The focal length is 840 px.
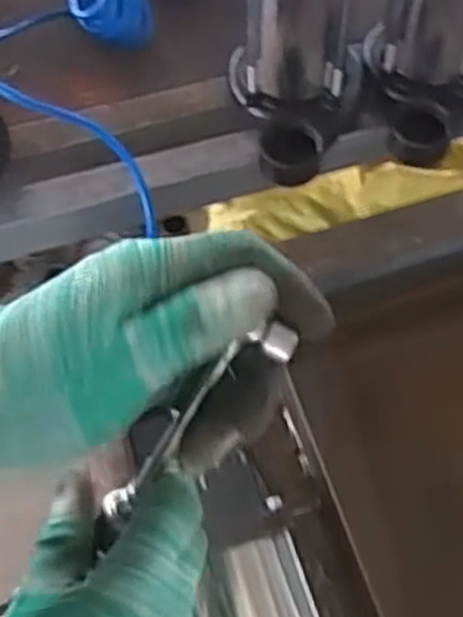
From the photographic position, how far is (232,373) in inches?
13.67

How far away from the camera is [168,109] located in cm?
74.7

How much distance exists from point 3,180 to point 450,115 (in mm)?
386

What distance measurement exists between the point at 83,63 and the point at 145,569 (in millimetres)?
556

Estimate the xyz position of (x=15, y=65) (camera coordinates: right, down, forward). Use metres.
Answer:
(-0.203, -0.229, 0.769)

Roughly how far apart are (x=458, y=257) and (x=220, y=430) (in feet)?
1.470

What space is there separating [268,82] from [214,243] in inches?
16.34

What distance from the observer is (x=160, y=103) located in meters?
0.746

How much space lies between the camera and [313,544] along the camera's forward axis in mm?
589

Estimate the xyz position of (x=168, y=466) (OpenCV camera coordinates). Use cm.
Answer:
(-2.8, 6.9, 38.5)

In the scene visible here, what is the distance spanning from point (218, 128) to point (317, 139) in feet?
0.331

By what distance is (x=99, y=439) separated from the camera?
12.48 inches

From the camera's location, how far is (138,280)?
0.314 m

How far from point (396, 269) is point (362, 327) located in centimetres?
11.9

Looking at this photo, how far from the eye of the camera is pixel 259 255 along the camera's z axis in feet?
1.077

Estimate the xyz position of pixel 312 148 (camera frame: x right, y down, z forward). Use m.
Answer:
(0.068, -0.135, 0.694)

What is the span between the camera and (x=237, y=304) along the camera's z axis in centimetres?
31.4

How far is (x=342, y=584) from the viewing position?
57.8 centimetres

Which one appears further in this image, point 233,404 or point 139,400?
point 233,404
